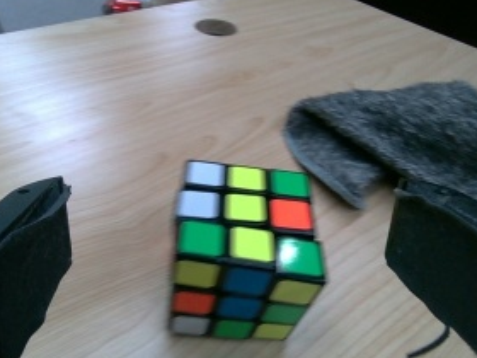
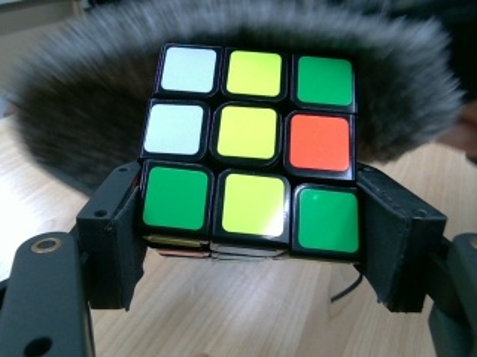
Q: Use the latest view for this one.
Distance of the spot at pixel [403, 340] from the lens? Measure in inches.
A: 7.3 inches or so.
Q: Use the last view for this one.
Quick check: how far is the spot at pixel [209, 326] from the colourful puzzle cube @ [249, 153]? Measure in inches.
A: Just about 5.3 inches.
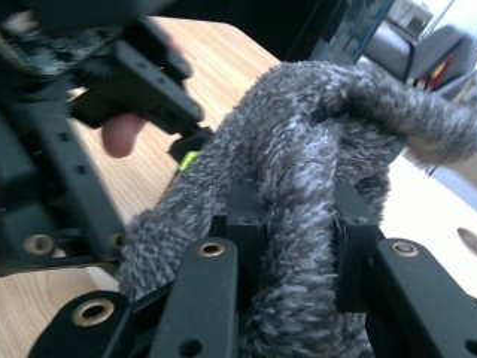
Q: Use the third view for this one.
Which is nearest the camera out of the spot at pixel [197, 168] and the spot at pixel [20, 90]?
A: the spot at pixel [20, 90]
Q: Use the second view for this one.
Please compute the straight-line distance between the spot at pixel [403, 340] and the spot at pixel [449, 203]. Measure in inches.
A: About 5.5 inches, straight-line.
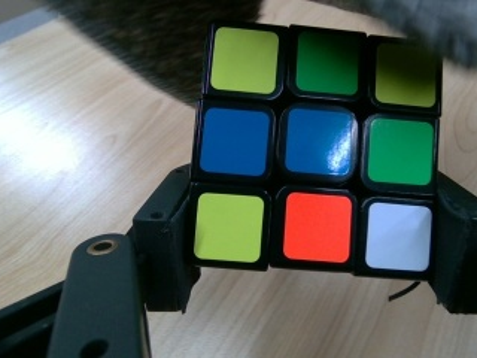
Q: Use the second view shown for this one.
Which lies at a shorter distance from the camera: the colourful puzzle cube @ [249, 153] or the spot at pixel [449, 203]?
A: The colourful puzzle cube @ [249, 153], by the look of it.
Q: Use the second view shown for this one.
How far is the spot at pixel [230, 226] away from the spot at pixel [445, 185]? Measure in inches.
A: roughly 10.9 inches
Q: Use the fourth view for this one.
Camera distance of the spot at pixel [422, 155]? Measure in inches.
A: 3.1 inches.
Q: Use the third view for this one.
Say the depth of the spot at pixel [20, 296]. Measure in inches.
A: I'd say 6.9 inches.
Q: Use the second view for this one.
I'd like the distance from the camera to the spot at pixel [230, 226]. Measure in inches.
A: Maybe 3.3 inches.
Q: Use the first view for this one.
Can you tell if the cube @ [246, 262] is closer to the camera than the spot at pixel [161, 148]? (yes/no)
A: Yes
